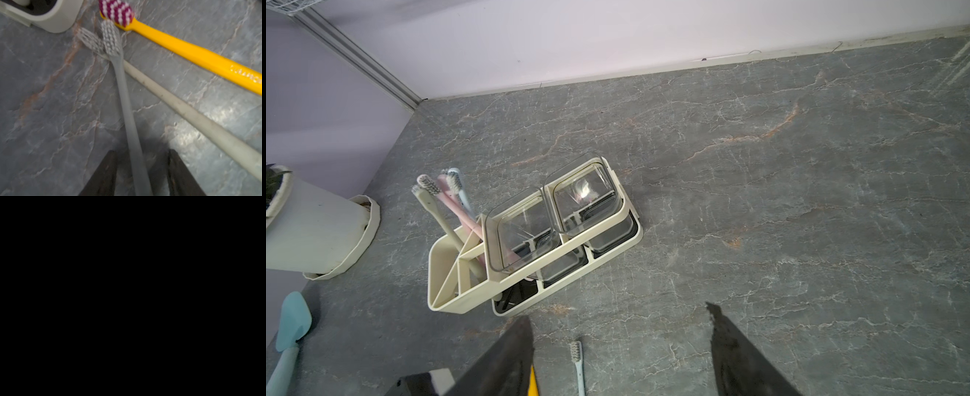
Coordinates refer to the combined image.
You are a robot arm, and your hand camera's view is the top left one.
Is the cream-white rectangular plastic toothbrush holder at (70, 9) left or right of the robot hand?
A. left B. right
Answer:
A.
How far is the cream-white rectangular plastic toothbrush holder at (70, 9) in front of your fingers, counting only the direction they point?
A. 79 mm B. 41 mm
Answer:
B.
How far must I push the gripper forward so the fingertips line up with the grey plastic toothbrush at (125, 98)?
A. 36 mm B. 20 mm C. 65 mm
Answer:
B.
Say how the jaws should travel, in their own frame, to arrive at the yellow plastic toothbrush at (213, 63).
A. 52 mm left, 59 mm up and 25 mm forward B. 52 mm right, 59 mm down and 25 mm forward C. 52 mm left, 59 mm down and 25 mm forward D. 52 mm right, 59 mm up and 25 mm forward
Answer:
D.
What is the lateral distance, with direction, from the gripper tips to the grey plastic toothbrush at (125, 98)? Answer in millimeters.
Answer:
10 mm left.
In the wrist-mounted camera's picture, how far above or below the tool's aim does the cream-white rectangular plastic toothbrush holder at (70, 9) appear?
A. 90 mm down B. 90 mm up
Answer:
B.
